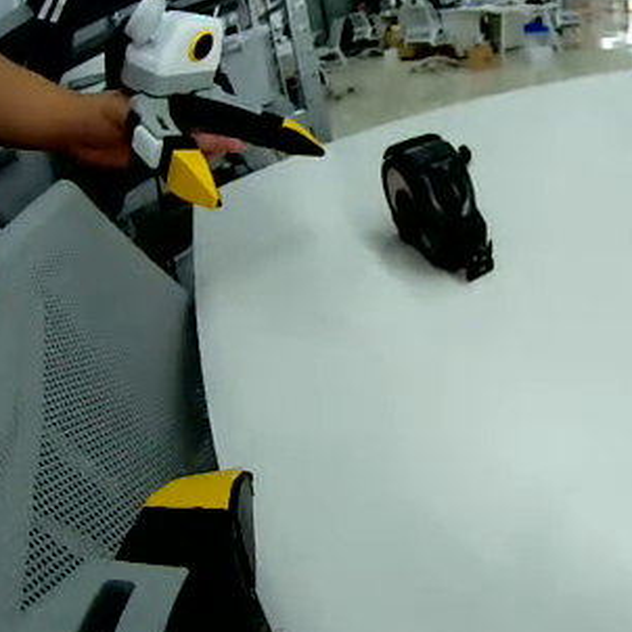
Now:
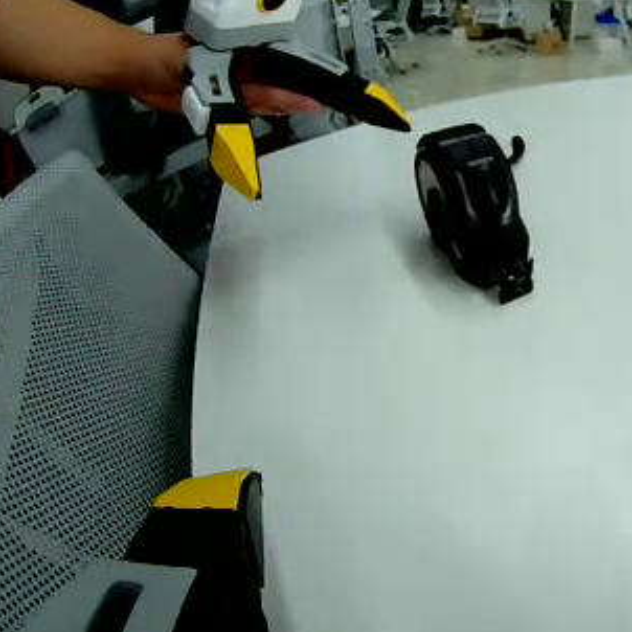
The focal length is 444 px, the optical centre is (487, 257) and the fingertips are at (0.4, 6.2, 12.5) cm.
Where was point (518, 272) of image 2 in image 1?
[481, 253]
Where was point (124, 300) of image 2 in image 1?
[124, 314]
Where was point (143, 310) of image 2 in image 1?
[143, 323]
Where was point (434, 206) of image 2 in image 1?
[402, 205]
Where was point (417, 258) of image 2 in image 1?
[389, 252]
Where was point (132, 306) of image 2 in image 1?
[133, 320]
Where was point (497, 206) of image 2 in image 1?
[458, 199]
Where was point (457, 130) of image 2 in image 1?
[418, 140]
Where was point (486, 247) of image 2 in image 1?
[451, 236]
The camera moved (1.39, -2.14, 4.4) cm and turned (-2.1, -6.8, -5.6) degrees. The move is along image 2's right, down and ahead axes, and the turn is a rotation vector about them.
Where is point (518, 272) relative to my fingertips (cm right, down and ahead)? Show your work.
Match in image 1: (481, 253)
Lens distortion: small
With the camera's turn undone = (481, 253) rotated by (2.1, 6.8, 5.6) degrees = (535, 239)
Parallax in y = 239 − 272 = -33 px
Pixels from centre = 239 − 257 = -18 px
Depth = (focal length × move down − pixels from centre × move ahead) / parallax = (444 × (-2.14) − (-18) × 4.4) / (-33) = (-950.16 − (-79.2)) / (-33) = -870.96 / (-33) = 26.4 cm
Right of the camera = (x − centre x) × depth / focal length = (518 − 487) × 26.4 / 444 = 1.8 cm
Down from the camera = (y − centre y) × depth / focal length = (272 − 257) × 26.4 / 444 = 0.9 cm
From the fingertips = (right, down, depth) − fingertips = (1.8, 0.9, 26.4) − (0.4, 6.2, 12.5) = (1.4, -5.3, 13.9) cm
If I closed now, would that point be between the fingertips? no
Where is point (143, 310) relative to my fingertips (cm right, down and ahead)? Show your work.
Match in image 1: (143, 323)
Lens distortion: noticeable, but triangulation still works here
With the camera's turn undone = (143, 323) rotated by (2.1, 6.8, 5.6) degrees = (218, 273)
Parallax in x = 218 − 143 = 75 px
Pixels from centre = 218 − 487 = -269 px
Depth = (focal length × move right − pixels from centre × move ahead) / parallax = (444 × 1.39 − (-269) × 4.4) / 75 = (617.16 − (-1183.6)) / 75 = 1800.76 / 75 = 24.0 cm
Right of the camera ≈ -24.0 cm
Down from the camera ≈ 3.7 cm
From the fingertips = (right, down, depth) − fingertips = (-24.0, 3.7, 24.0) − (0.4, 6.2, 12.5) = (-24.4, -2.5, 11.5) cm
If I closed now, would that point be between the fingertips? no
